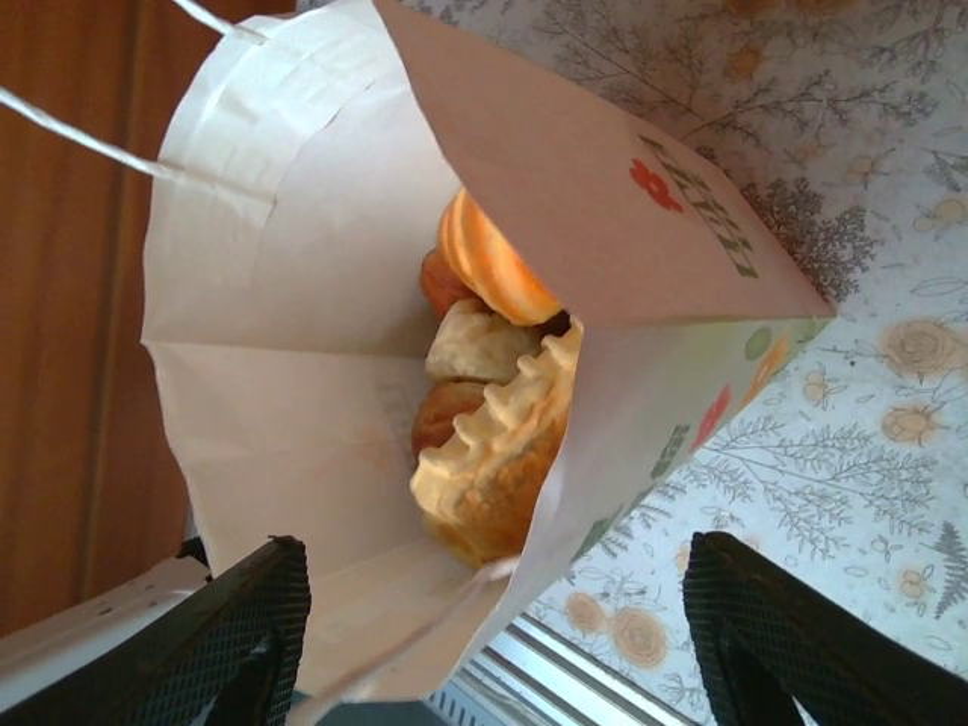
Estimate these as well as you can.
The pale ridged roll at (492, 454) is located 12.2 centimeters from the end effector's fingertips.
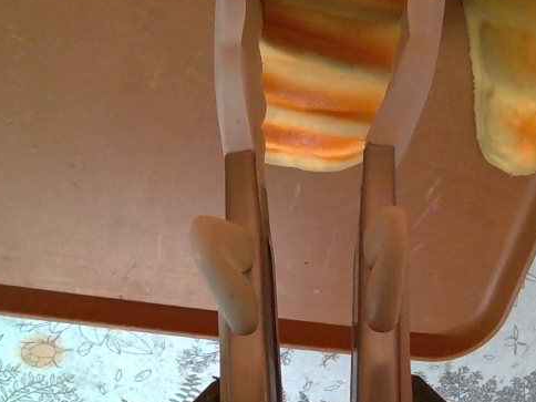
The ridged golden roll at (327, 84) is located 10.3 centimeters from the end effector's fingertips.
